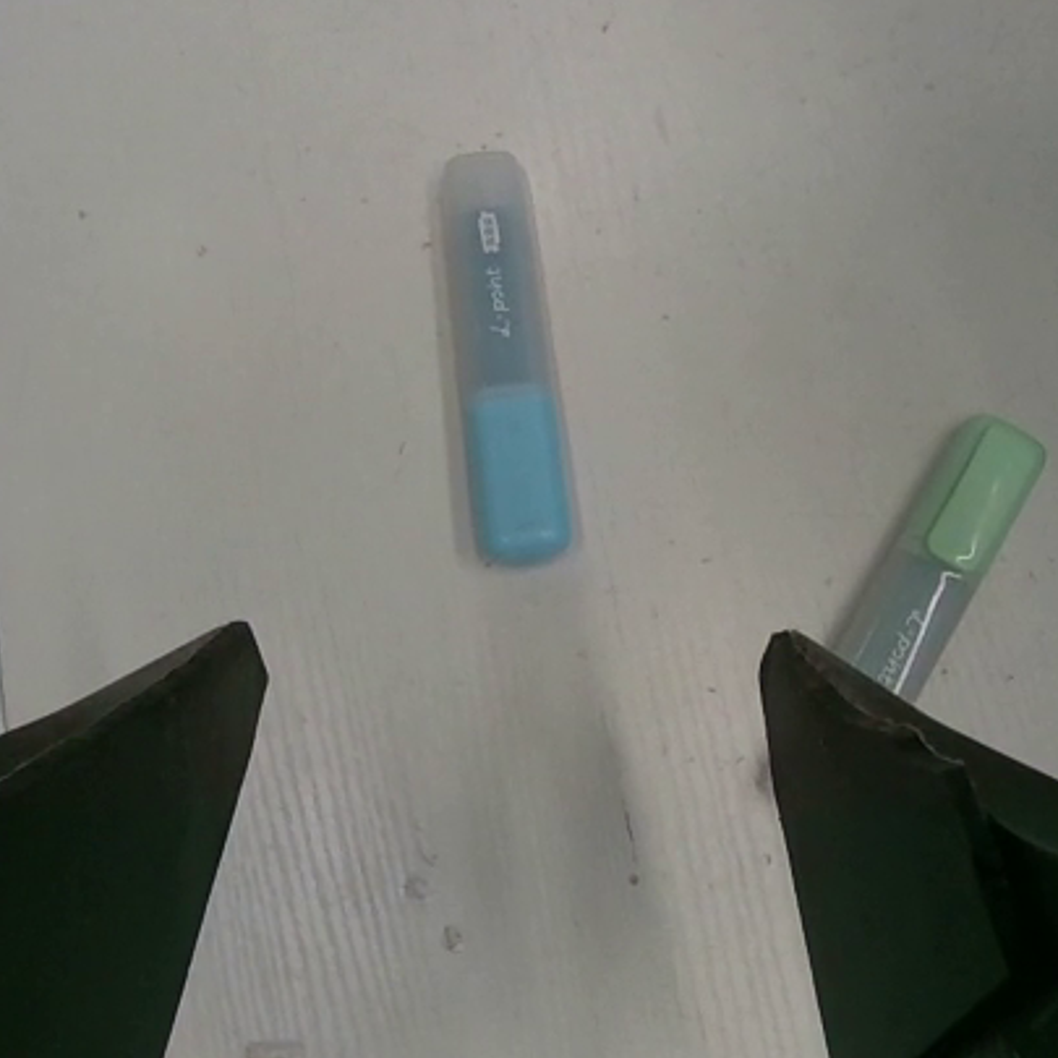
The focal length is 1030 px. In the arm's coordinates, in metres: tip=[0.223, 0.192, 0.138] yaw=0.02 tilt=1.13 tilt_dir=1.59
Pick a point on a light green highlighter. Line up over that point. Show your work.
Light green highlighter: pixel (907, 612)
Going straight down, the gripper lands at: (517, 718)
Offset right in the picture ≈ 0.099 m
Offset up in the picture ≈ 0.027 m
Picture right, in the arm's axes = (cos(yaw), sin(yaw)) = (cos(0.02), sin(0.02)) = (1.000, 0.020)
Picture up, in the arm's axes = (-sin(yaw), cos(yaw)) = (-0.020, 1.000)
Move = offset right × picture right + offset up × picture up = 0.099 × (1.000, 0.020) + 0.027 × (-0.020, 1.000) = (0.098, 0.029) m
Goal = tip + move = (0.223, 0.192) + (0.098, 0.029) = (0.321, 0.221) m
Distance to move = √(0.098² + 0.029²) = 0.102 m
Lined up before moving (within 0.02 m)? 0.102 ≥ 0.02, so no
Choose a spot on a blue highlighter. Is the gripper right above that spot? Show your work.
Blue highlighter: pixel (495, 291)
Going straight down, the gripper lands at: (517, 718)
Offset right in the picture ≈ -0.009 m
Offset up in the picture ≈ 0.112 m
Picture right, in the arm's axes = (cos(yaw), sin(yaw)) = (cos(0.02), sin(0.02)) = (1.000, 0.020)
Picture up, in the arm's axes = (-sin(yaw), cos(yaw)) = (-0.020, 1.000)
Move = offset right × picture right + offset up × picture up = -0.009 × (1.000, 0.020) + 0.112 × (-0.020, 1.000) = (-0.011, 0.112) m
Goal = tip + move = (0.223, 0.192) + (-0.011, 0.112) = (0.212, 0.304) m
Distance to move = √((-0.011)² + 0.112²) = 0.113 m
Lined up (within 0.02 m)? 0.113 ≥ 0.02, so no
